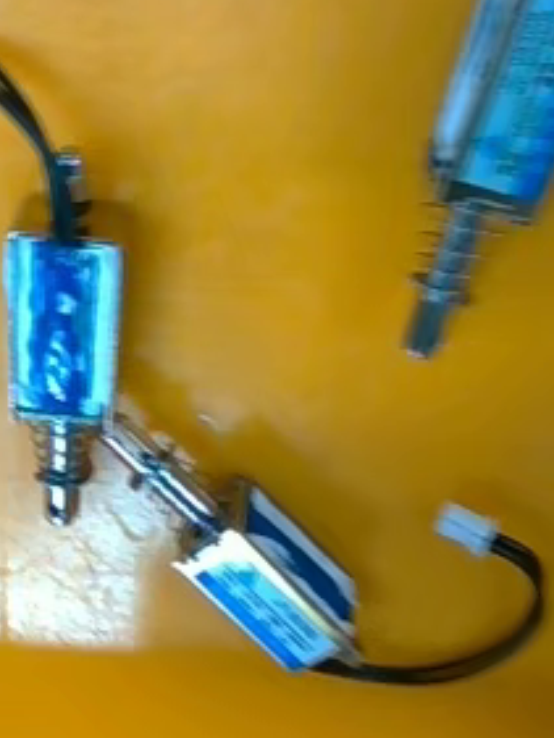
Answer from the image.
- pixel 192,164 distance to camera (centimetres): 14.4
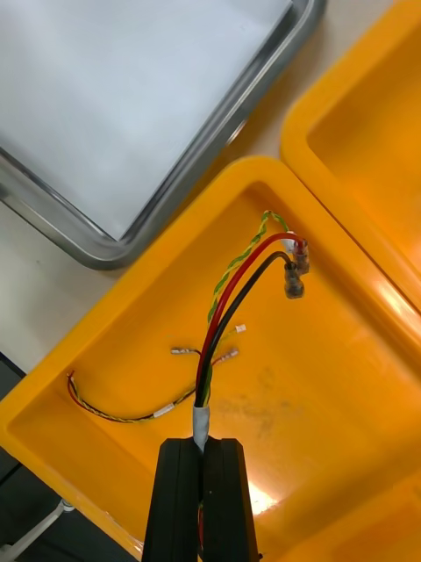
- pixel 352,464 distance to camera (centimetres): 33.0
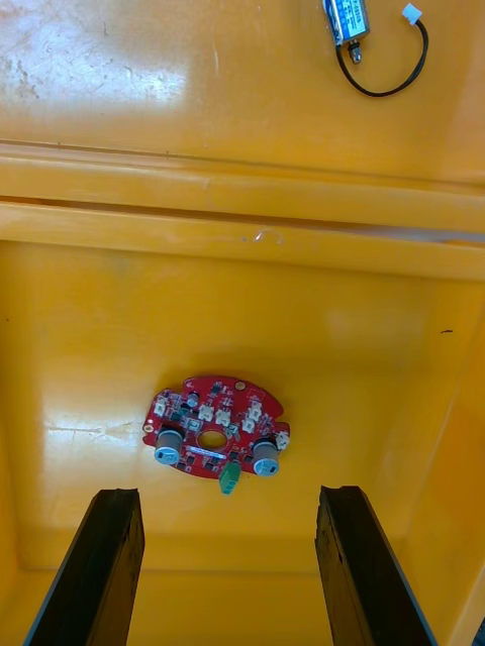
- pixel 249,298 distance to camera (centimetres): 23.2
